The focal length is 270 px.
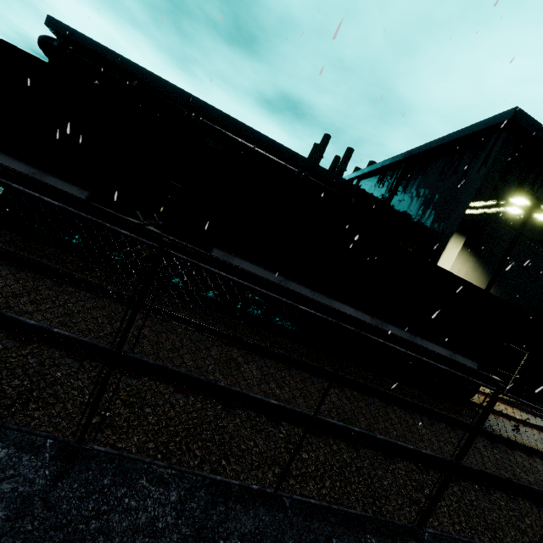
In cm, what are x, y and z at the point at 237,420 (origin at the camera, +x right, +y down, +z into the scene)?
(-47, 209, 382)

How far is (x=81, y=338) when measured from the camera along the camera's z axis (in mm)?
2402

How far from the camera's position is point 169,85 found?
2159cm

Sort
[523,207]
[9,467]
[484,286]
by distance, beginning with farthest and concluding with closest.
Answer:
[484,286], [523,207], [9,467]

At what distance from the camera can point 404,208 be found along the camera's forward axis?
79.3ft

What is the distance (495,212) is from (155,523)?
22915 millimetres

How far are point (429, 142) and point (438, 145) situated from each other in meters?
1.41

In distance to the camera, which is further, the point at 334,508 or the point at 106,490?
the point at 334,508

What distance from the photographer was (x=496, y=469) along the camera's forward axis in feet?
20.0

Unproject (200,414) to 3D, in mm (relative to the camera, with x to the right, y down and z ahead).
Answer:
(-945, 1908, 3623)

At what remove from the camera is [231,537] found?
8.58ft

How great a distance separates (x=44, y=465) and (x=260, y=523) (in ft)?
7.02

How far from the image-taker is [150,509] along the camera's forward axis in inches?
99.0

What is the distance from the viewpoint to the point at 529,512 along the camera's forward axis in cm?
493

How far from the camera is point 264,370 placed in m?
5.68

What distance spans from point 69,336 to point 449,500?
19.1 feet

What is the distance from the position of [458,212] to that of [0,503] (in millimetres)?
21587

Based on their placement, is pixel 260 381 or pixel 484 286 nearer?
pixel 260 381

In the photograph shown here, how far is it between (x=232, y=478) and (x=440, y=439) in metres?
5.70

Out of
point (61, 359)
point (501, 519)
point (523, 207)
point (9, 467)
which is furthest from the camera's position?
point (523, 207)

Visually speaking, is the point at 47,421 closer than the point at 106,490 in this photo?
No

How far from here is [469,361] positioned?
31.6ft

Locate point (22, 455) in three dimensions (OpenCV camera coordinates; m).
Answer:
(-2.21, 1.63, 2.41)
